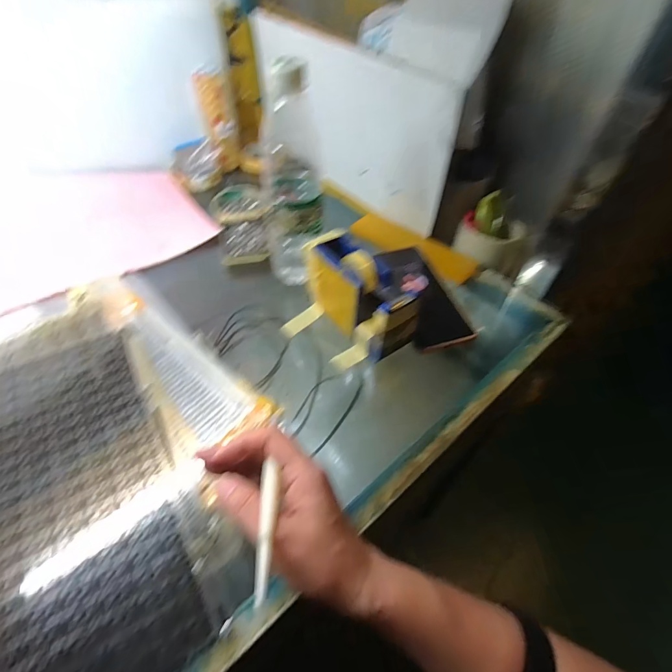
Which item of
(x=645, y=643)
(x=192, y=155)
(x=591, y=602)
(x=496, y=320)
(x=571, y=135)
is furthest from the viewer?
(x=591, y=602)

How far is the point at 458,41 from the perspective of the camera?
0.43 metres

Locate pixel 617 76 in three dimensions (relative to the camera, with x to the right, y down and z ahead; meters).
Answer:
(0.266, -0.246, 0.346)

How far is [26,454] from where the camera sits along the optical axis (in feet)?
1.02

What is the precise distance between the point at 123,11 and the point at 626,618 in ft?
5.46

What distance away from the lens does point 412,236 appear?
1.759ft

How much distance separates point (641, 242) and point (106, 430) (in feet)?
2.17

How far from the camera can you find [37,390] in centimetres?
35.6

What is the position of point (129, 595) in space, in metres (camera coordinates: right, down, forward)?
(-0.142, 0.178, 0.252)

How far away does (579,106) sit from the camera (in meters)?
0.39

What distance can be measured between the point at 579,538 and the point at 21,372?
1146 mm

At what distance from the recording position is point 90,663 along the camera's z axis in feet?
0.75

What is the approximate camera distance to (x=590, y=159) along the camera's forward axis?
0.36 metres

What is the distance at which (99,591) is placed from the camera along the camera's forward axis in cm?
25.2

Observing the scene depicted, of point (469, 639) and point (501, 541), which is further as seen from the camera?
point (501, 541)

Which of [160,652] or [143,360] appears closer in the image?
[160,652]

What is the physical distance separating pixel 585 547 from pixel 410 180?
3.158 feet

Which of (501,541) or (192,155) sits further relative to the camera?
(501,541)

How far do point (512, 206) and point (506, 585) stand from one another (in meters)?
0.99

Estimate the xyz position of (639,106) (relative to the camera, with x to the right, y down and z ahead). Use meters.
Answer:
(0.255, -0.193, 0.308)

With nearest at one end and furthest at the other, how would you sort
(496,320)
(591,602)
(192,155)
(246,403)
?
(246,403) < (496,320) < (192,155) < (591,602)

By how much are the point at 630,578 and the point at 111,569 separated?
105.1cm

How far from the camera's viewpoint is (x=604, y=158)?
347 mm
